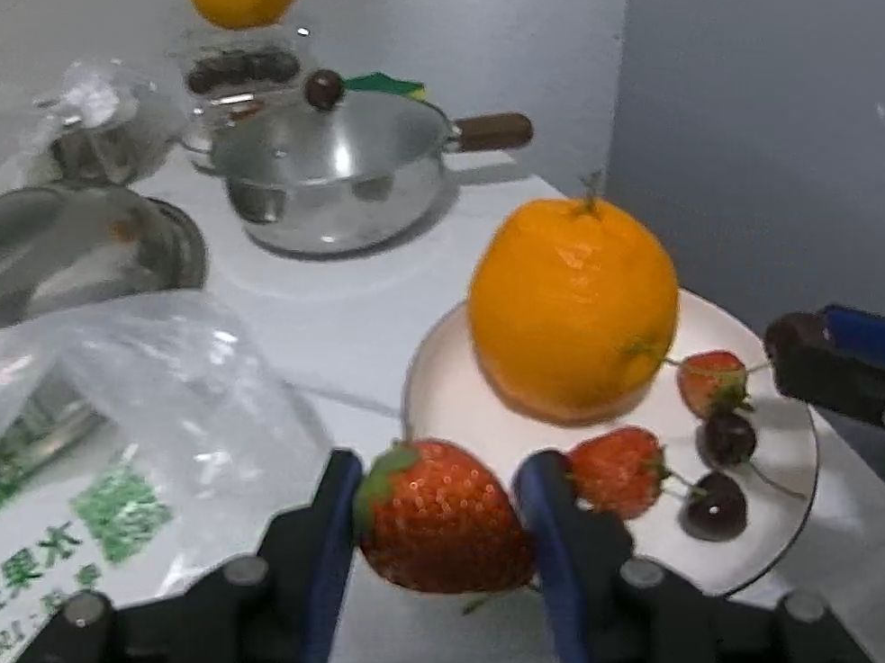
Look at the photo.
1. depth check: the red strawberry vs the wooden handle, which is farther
The wooden handle.
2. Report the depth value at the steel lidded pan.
0.269m.
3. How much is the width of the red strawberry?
0.031m.
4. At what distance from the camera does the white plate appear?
0.182m.
